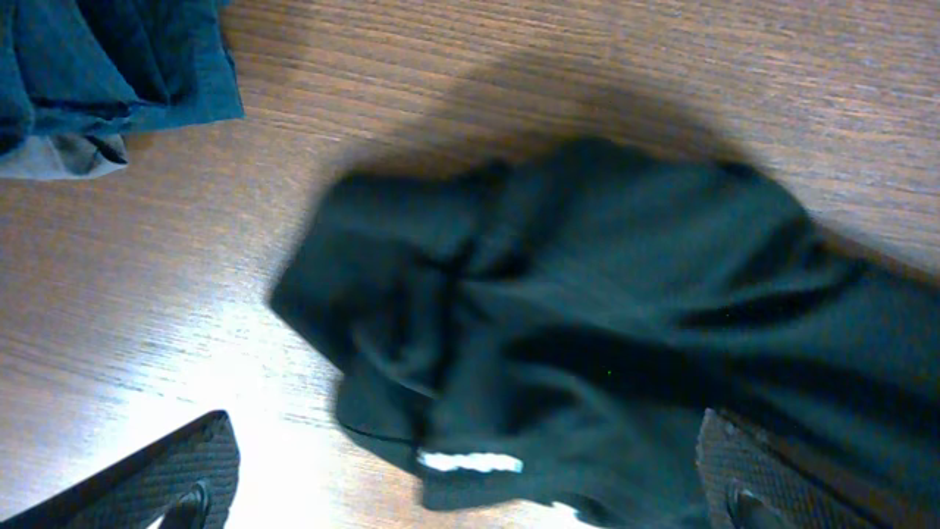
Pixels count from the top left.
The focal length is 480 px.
How far from the tips of my gripper is the fabric at <573, 296>? [centimeters] Number only.
12.8
In the direction the gripper is pointing, how far off is the small white logo at <442, 462>? [centimeters] Number only.
10.9
Looking at the image, is the small white logo at <442, 462> situated on the gripper's left or right?
left
How far to go forward till I'm level with the cloth at <115, 66>? [centimeters] Number only.
10.7
In the photo, does the cloth at <115, 66> appear to the left of the hand?
Yes.
